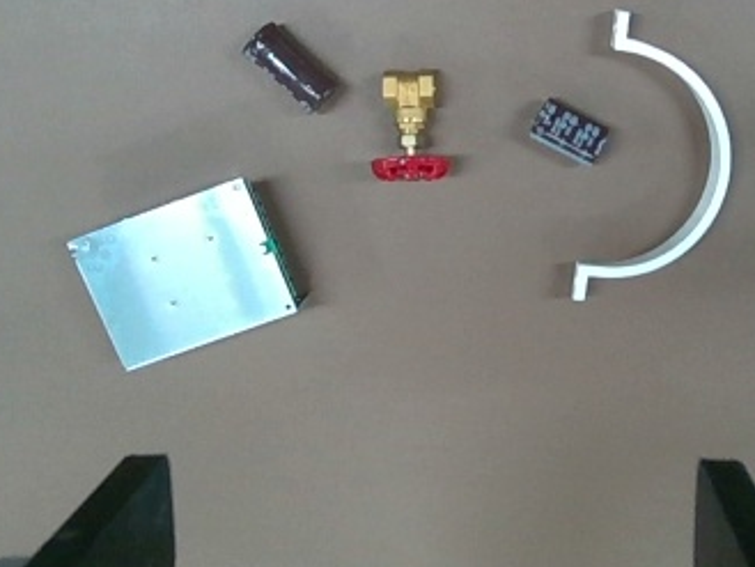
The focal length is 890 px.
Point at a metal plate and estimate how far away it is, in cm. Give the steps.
Pixel: (184, 276)
Endpoints: (98, 307), (276, 241)
Size in pixels = sqrt((276 - 98)^2 + (307 - 241)^2) = 190 px
Actual size: about 13.2 cm
Distance = focal length * actual size / size in pixels = 890 * 13.2 / 190 = 61.8 cm
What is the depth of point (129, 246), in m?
0.593
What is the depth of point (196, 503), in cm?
66.6
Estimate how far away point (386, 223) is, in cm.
62.9
